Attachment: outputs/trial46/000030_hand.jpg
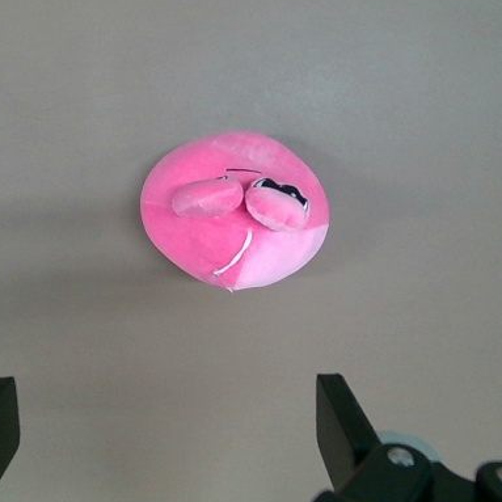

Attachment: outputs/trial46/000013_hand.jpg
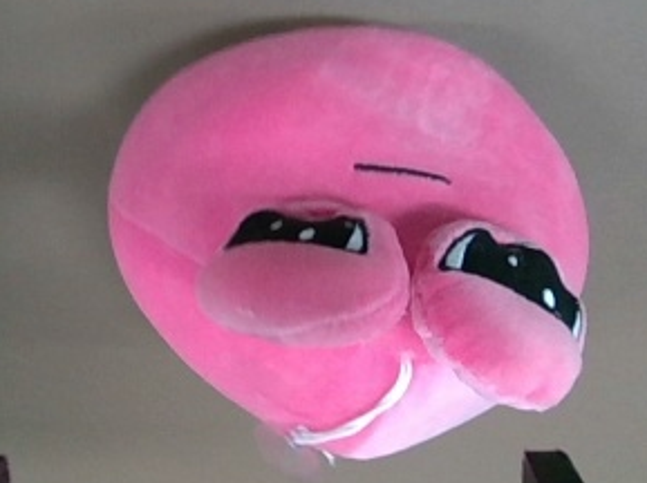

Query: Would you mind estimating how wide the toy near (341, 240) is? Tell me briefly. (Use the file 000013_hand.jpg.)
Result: Best guess: 16.9 centimetres.
